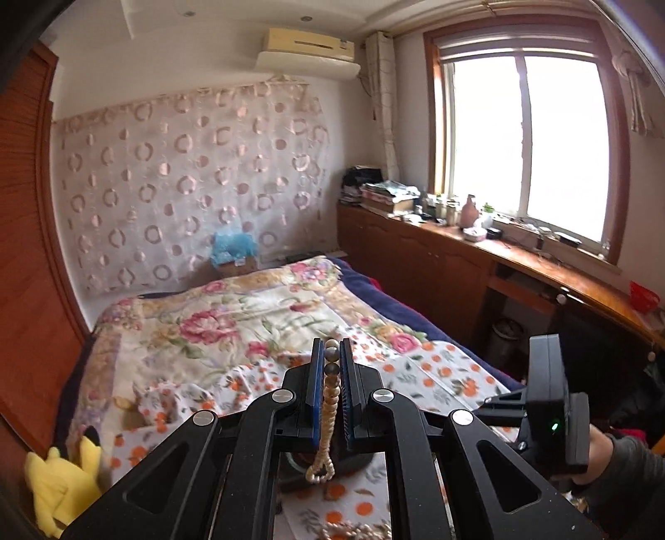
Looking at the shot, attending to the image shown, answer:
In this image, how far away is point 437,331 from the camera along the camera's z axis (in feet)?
3.21

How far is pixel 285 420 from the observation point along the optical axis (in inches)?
2.79

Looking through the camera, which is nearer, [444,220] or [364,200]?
[444,220]

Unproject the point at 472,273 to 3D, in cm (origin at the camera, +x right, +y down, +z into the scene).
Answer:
(77.7, -5.6, 126.6)

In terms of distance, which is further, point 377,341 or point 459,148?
point 459,148

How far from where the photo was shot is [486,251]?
1.16 metres

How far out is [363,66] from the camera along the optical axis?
1.70 metres

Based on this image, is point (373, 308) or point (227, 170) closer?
point (373, 308)

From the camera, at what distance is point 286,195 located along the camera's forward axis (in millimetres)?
1996

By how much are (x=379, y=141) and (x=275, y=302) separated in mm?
1686

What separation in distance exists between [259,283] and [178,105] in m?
1.49

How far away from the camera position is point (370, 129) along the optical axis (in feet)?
6.88

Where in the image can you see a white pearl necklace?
(328, 399)

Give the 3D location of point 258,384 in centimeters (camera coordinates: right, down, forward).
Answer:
(-22.7, 31.4, 72.8)

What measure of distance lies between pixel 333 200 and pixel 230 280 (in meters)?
1.29

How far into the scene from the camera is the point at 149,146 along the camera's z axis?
4.233 feet

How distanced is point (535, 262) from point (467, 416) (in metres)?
1.40

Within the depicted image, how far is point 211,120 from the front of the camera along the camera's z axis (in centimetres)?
146.1
